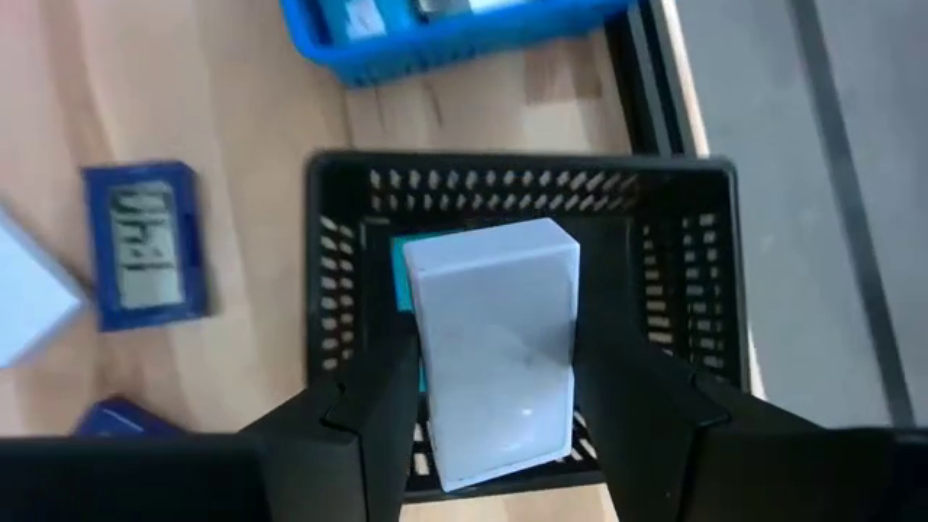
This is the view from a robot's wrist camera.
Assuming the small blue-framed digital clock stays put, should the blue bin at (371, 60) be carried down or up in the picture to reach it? down
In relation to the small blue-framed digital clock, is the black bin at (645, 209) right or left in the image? right
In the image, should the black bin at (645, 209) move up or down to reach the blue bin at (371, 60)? up
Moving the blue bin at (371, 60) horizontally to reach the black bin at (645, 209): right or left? right
